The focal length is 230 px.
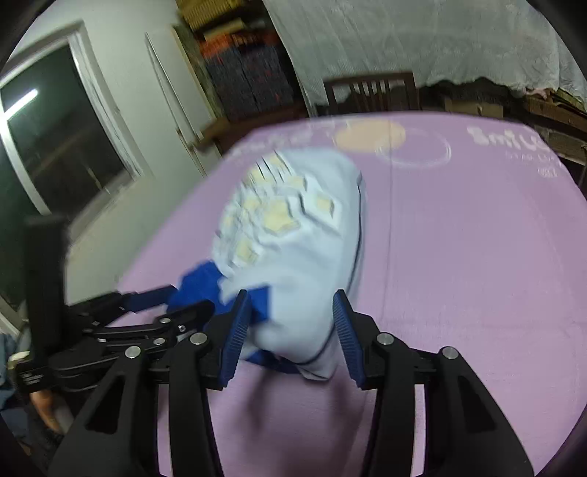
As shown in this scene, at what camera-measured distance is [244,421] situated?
12.0 cm

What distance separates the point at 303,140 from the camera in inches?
16.73

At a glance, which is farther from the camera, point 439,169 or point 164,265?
point 164,265

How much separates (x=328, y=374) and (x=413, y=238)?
0.14m

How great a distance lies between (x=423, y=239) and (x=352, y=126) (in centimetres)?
32.5

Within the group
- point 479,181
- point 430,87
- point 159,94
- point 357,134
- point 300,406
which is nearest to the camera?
point 300,406

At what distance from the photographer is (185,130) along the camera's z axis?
1085mm

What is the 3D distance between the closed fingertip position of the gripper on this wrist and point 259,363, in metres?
0.07

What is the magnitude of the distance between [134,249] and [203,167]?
0.65 metres

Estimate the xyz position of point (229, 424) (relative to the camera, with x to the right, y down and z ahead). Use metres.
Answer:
(-0.046, 0.135, 0.120)

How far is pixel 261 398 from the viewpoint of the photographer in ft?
0.44

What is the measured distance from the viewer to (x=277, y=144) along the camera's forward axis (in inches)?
17.93

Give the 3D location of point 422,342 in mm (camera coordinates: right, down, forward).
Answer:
(86, 66, 119)

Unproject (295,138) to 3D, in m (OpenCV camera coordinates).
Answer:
(0.008, -0.218, 0.448)

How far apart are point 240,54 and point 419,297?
141.3 centimetres

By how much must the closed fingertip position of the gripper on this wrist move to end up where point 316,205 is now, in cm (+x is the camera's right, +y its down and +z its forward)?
(1.9, -6.5, 5.3)

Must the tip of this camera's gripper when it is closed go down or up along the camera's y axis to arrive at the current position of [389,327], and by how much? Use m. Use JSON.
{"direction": "down", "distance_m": 0.023}

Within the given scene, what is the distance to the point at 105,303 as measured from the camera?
14.3 centimetres

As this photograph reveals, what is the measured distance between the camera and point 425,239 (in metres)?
0.18

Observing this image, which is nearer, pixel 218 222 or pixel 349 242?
pixel 349 242

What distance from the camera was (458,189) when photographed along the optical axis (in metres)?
0.20

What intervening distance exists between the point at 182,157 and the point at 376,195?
1.22 metres

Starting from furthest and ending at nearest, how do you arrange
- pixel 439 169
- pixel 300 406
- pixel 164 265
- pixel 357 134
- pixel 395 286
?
pixel 357 134
pixel 164 265
pixel 439 169
pixel 395 286
pixel 300 406

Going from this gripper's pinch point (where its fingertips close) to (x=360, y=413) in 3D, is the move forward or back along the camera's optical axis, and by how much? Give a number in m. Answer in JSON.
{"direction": "back", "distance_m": 0.024}

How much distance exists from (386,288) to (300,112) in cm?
112.8

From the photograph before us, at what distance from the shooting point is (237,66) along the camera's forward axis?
3.289ft

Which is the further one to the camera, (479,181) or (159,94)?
(159,94)
